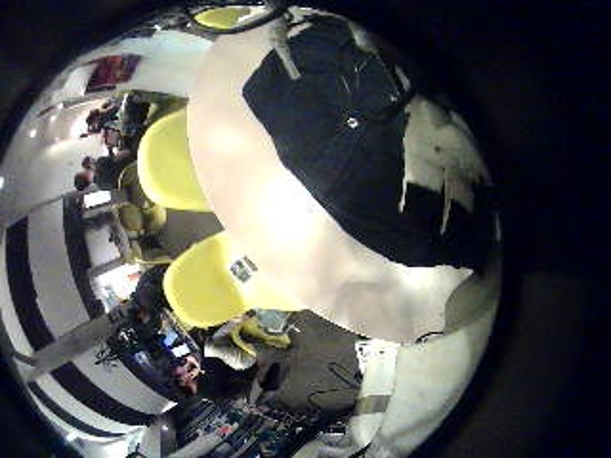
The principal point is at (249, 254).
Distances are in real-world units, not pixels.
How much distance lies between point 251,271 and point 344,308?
1.827 feet

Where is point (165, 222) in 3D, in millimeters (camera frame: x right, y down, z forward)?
(-1648, -629, 2550)

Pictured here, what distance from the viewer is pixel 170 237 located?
267.0cm

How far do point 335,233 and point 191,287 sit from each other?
2.362ft

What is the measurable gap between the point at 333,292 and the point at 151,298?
5.194ft

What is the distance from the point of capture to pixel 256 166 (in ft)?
0.712

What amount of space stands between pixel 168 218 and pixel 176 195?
2473 mm

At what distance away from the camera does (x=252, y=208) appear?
251 millimetres

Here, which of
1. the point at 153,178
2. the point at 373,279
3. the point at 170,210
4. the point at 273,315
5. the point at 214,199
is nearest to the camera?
the point at 373,279

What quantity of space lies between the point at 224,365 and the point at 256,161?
1410 millimetres

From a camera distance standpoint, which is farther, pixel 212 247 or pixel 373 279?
pixel 212 247

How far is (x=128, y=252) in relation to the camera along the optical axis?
6.999ft

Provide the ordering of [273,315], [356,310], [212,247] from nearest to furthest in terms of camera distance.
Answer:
[356,310], [212,247], [273,315]

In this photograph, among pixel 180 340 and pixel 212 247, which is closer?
pixel 212 247

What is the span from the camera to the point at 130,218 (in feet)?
5.810

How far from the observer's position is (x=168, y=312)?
4.460 ft

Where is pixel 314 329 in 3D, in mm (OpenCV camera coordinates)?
(633, 728, 1210)

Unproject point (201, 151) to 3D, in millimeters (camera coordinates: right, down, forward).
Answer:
(-110, -240, 280)

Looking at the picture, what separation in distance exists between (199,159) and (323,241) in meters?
0.323

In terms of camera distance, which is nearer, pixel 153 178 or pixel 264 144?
pixel 264 144

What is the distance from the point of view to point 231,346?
1.142 m

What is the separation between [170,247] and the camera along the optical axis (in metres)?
2.817

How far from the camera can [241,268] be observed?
0.773 metres
